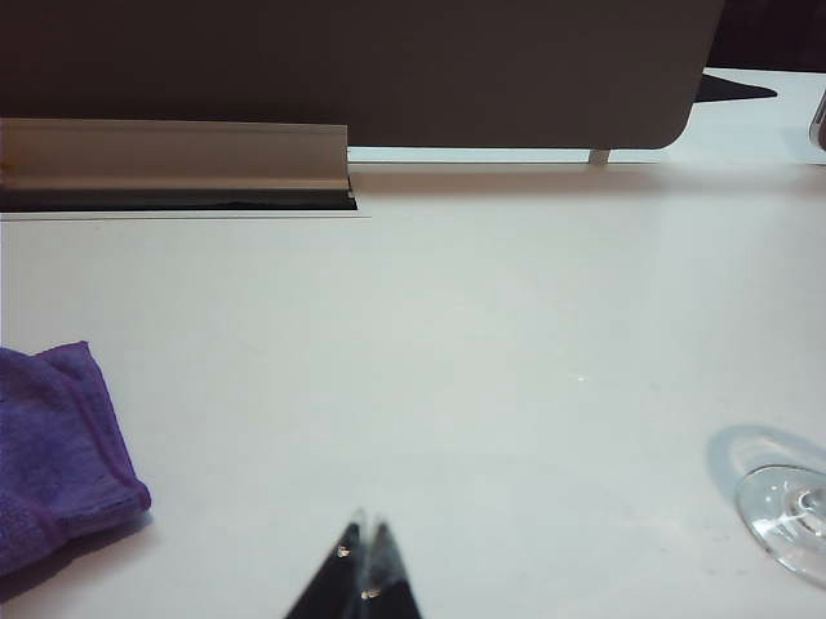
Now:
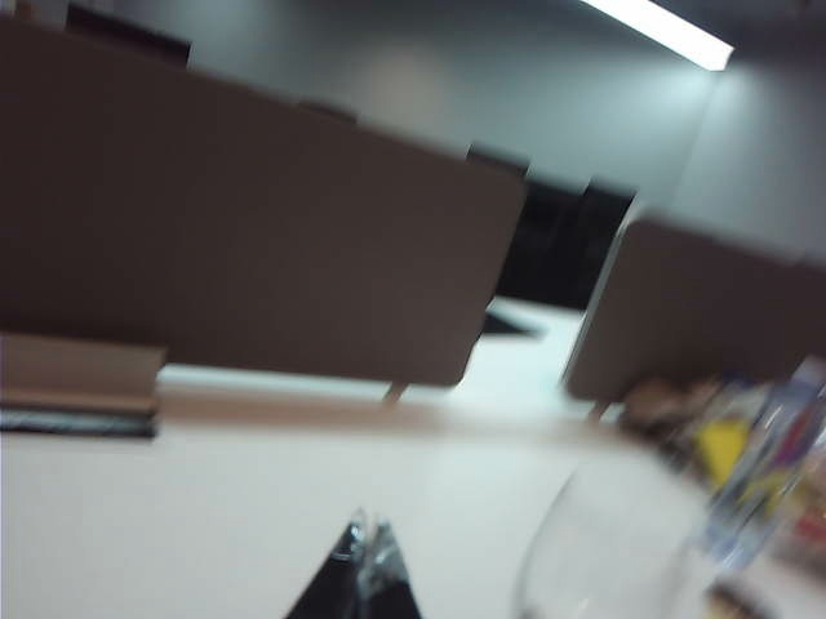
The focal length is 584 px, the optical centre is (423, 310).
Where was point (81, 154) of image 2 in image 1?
out of view
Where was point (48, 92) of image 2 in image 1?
out of view
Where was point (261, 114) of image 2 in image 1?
out of view
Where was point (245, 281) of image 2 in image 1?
[419, 30]
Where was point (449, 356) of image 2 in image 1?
[668, 99]
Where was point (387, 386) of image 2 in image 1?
[591, 149]
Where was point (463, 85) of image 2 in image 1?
out of view
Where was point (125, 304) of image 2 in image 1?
[302, 76]
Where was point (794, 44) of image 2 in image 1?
out of view
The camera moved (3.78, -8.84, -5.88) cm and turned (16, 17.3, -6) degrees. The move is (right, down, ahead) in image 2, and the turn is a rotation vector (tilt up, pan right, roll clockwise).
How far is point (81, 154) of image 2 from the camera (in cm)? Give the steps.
Same point in image 1: out of view, so can't triangulate
Depth by eye ≈ 58.1 cm
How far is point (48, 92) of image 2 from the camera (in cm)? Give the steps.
Same point in image 1: out of view, so can't triangulate
Depth by eye ≈ 55.1 cm
